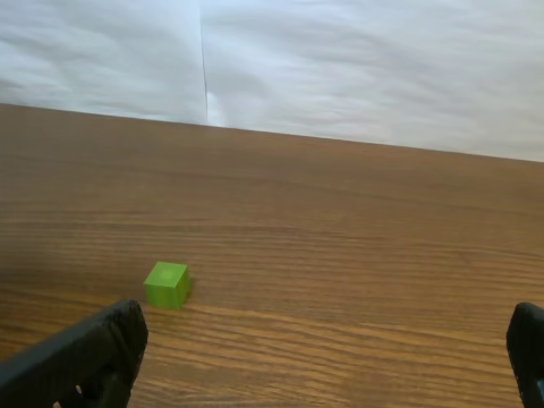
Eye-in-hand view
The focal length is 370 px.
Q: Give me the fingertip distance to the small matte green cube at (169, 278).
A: 24.0cm.
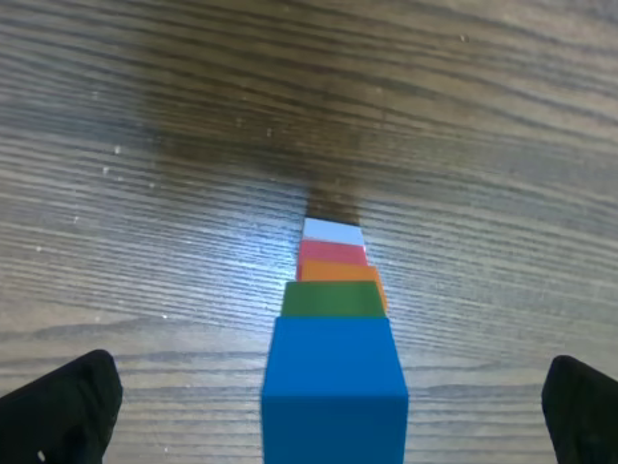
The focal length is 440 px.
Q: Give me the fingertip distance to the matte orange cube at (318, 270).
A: 4.6cm.
